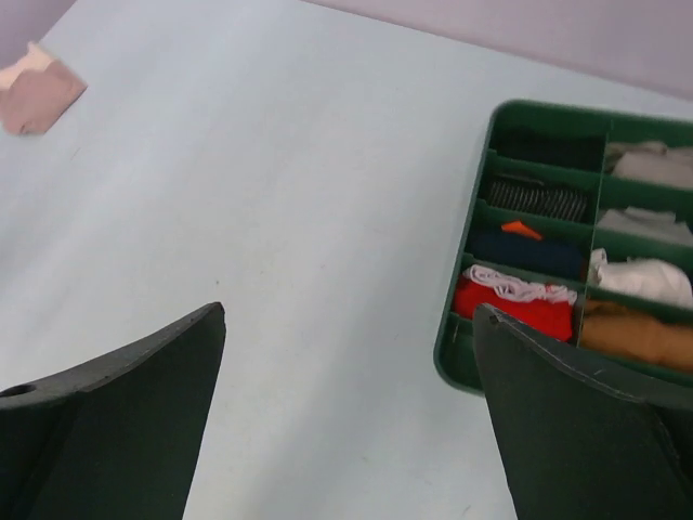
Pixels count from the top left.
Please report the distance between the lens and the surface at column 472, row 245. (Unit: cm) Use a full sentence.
From where the picture was taken, the surface at column 472, row 245 is about 41.9 centimetres away.
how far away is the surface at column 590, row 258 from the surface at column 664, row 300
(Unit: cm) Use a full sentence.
The surface at column 664, row 300 and the surface at column 590, row 258 sit about 7.5 centimetres from each other.
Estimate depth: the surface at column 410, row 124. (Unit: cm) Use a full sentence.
Relative to the camera, the surface at column 410, row 124 sits at a depth of 55.6 centimetres.
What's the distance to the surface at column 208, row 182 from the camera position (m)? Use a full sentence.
From the lens, the surface at column 208, row 182 is about 0.581 metres away.
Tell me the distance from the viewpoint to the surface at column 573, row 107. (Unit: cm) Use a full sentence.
From where the picture was taken, the surface at column 573, row 107 is about 42.9 centimetres away.
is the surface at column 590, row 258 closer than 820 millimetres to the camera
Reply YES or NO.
YES
